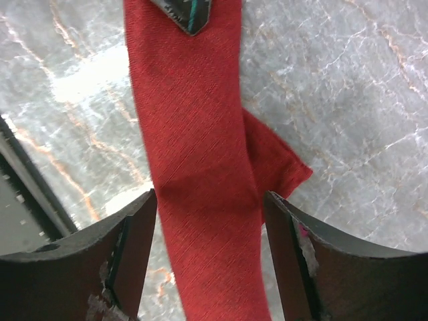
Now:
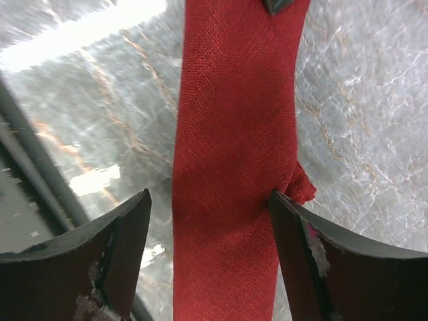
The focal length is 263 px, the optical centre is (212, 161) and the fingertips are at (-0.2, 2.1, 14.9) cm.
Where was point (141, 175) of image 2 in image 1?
[102, 169]
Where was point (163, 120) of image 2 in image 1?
[115, 120]
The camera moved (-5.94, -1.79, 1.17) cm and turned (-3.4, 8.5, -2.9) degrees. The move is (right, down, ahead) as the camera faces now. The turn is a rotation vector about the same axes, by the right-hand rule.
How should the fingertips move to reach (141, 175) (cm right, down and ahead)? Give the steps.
In image 1: (102, 169)
Lens distortion: small
Corrected for the turn = (102, 169) rotated by (3.4, -8.5, 2.9) degrees = (53, 146)
Parallax in x = 53 − 141 = -88 px
Pixels from centre = 53 − 212 = -159 px
Depth = (focal length × move right − pixels from centre × move ahead) / parallax = (263 × (-5.94) − (-159) × 1.17) / (-88) = (-1562.22 − (-186.03)) / (-88) = -1376.19 / (-88) = 15.6 cm
Right of the camera = (x − centre x) × depth / focal length = (141 − 212) × 15.6 / 263 = -4.2 cm
Down from the camera = (y − centre y) × depth / focal length = (175 − 161) × 15.6 / 263 = 0.8 cm
From the fingertips = (right, down, depth) − fingertips = (-4.2, 0.8, 15.6) − (-0.2, 2.1, 14.9) = (-4.0, -1.3, 0.7) cm
Would the fingertips close on that exact spot? maybe
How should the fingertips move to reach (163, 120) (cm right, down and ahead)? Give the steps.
In image 1: (115, 120)
Lens distortion: small
Corrected for the turn = (115, 120) rotated by (3.4, -8.5, 2.9) degrees = (69, 94)
Parallax in x = 69 − 163 = -94 px
Pixels from centre = 69 − 212 = -143 px
Depth = (focal length × move right − pixels from centre × move ahead) / parallax = (263 × (-5.94) − (-143) × 1.17) / (-94) = (-1562.22 − (-167.31)) / (-94) = -1394.91 / (-94) = 14.8 cm
Right of the camera = (x − centre x) × depth / focal length = (163 − 212) × 14.8 / 263 = -2.8 cm
Down from the camera = (y − centre y) × depth / focal length = (120 − 161) × 14.8 / 263 = -2.3 cm
From the fingertips = (right, down, depth) − fingertips = (-2.8, -2.3, 14.8) − (-0.2, 2.1, 14.9) = (-2.6, -4.4, -0.1) cm
Would the fingertips close on that exact spot? no
